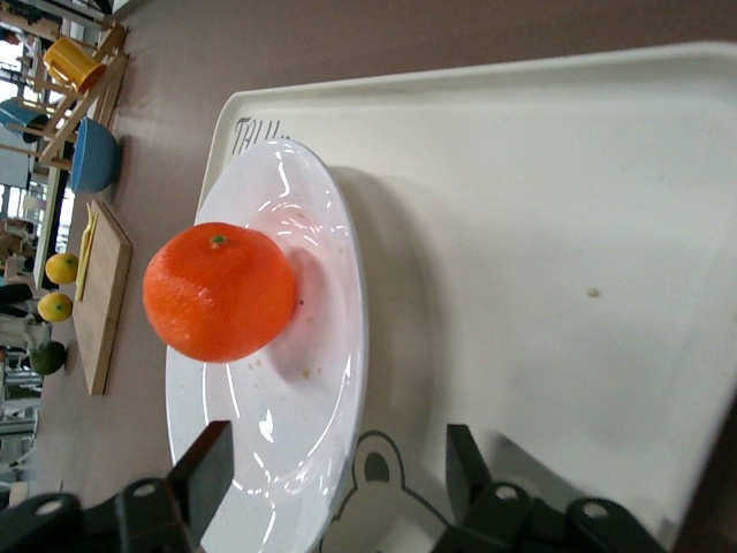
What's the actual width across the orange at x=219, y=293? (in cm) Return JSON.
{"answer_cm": 7.1}
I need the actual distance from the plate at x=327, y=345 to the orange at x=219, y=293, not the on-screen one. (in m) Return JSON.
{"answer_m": 0.057}
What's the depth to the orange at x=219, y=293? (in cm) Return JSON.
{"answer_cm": 20.1}
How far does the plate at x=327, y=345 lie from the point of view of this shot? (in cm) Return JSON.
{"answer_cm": 21.9}
